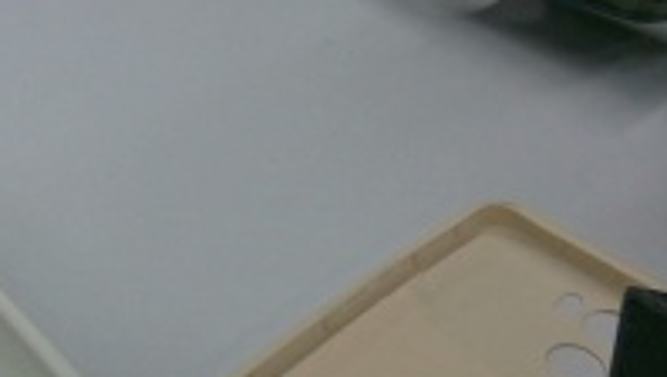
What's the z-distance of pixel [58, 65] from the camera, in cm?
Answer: 36.1 centimetres
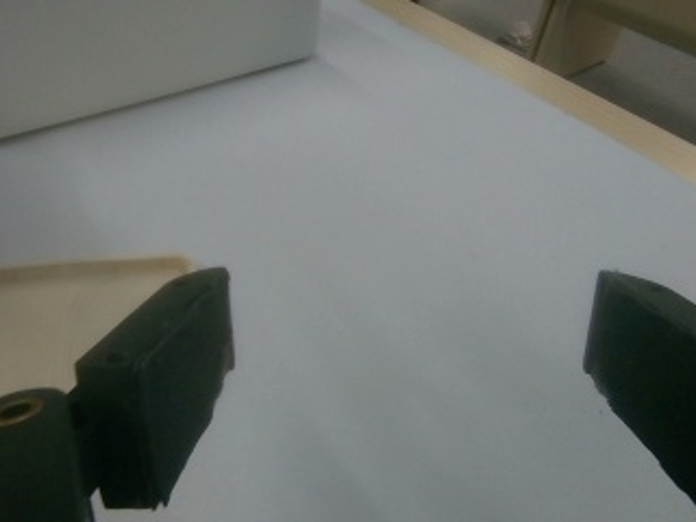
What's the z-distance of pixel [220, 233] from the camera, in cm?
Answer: 26.4 centimetres
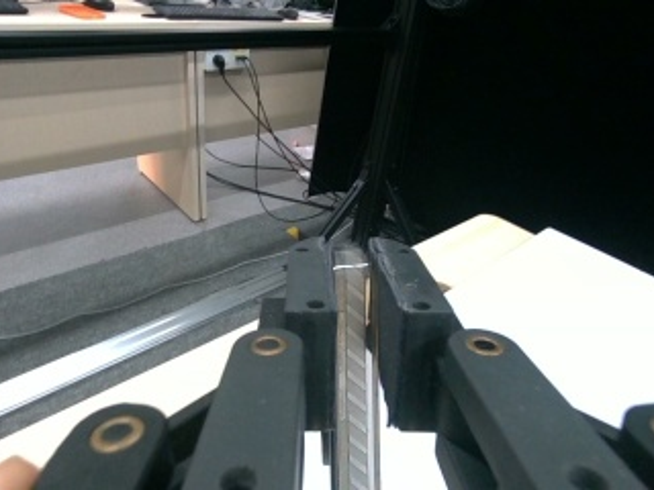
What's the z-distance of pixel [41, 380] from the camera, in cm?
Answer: 111.2 centimetres
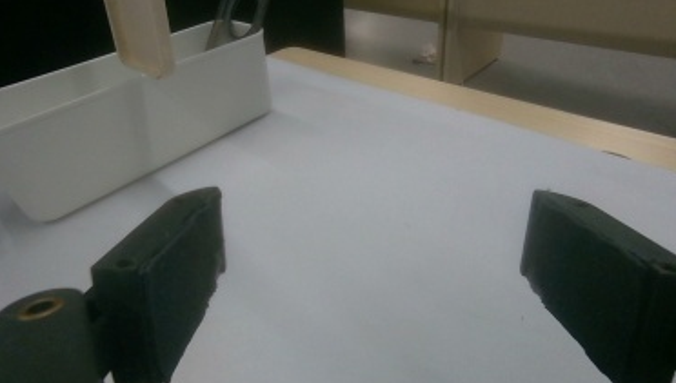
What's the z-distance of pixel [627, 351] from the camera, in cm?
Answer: 6.9 centimetres
